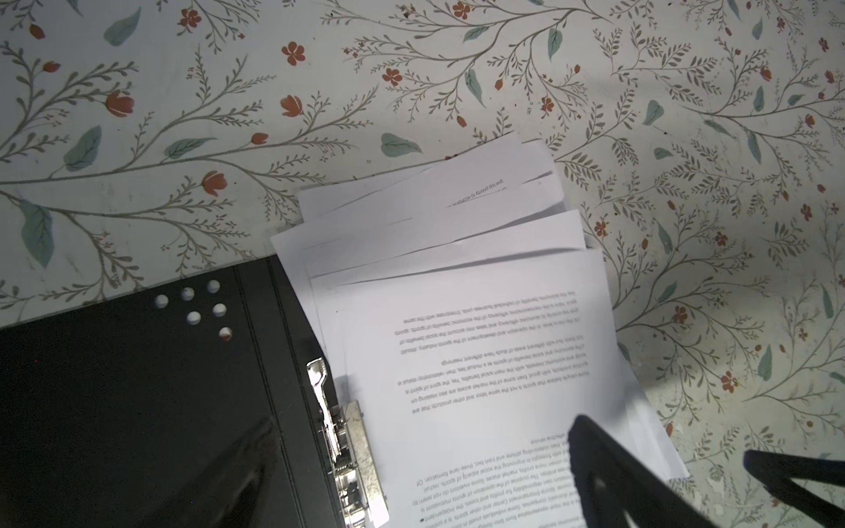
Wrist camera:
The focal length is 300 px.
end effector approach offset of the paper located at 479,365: 11 cm
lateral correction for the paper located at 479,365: right
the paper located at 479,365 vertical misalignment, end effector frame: 8 cm down
